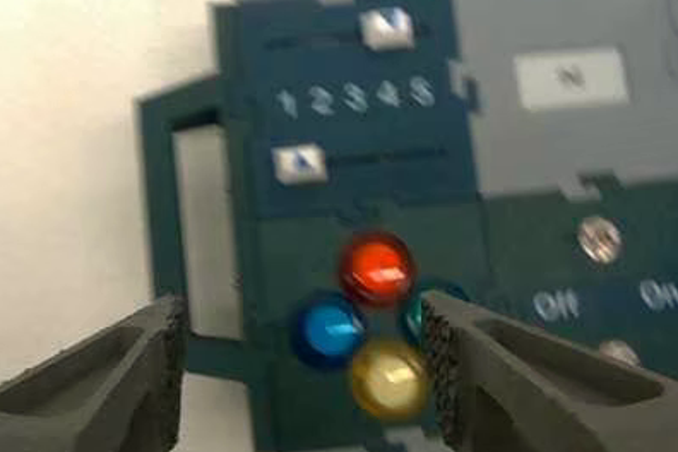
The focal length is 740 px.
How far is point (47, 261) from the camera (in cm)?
40.7
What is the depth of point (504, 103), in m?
0.33
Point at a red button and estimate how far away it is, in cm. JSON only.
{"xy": [375, 271], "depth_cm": 31.2}
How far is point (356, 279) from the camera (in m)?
0.31
